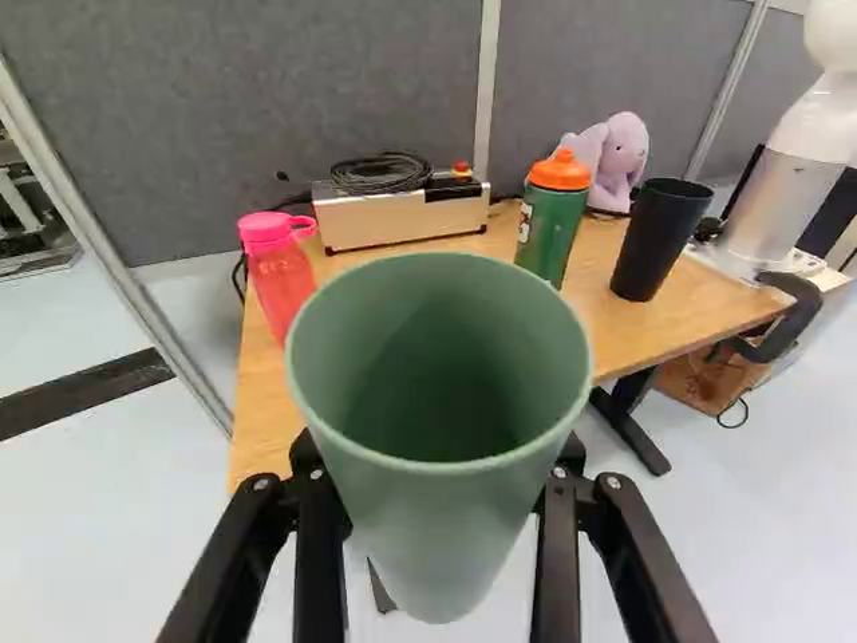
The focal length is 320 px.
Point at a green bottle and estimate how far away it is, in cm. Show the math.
Pixel: (547, 237)
Edge pixels: (525, 212), (580, 222)
Size in the image = √((580 - 525)² + (222 - 212)²) = 56 px
Actual size ≈ 6.9 cm
Distance from the camera = focal length · actual size / size in the image = 320 · 6.9 / 56 = 39.4 cm
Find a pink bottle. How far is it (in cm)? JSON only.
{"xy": [279, 284], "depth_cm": 35.6}
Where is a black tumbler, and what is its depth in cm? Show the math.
Pixel: (658, 243)
Edge pixels: (629, 223), (680, 251)
Size in the image = √((680 - 629)² + (251 - 223)²) = 58 px
Actual size ≈ 8.3 cm
Distance from the camera = focal length · actual size / size in the image = 320 · 8.3 / 58 = 45.8 cm
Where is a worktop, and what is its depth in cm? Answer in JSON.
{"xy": [271, 402], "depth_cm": 36.8}
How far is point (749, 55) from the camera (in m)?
0.935
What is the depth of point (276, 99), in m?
0.617
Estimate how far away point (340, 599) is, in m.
0.085
